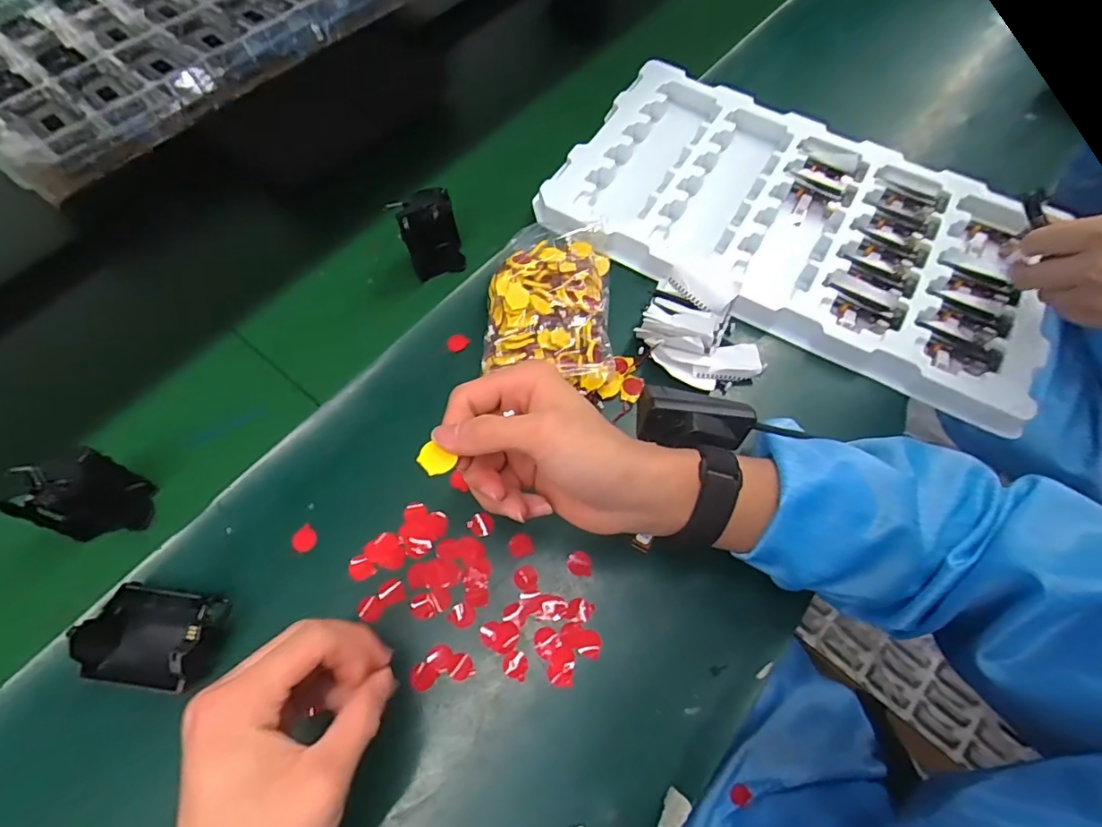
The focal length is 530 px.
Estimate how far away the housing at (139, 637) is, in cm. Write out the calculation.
Opposite edges: (69, 630), (218, 654)
Actual size ≈ 9.1 cm
Size in pixels = sqrt((218 - 69)^2 + (654 - 630)^2) = 151 px
Distance = focal length * actual size / size in pixels = 530 * 9.1 / 151 = 31.9 cm
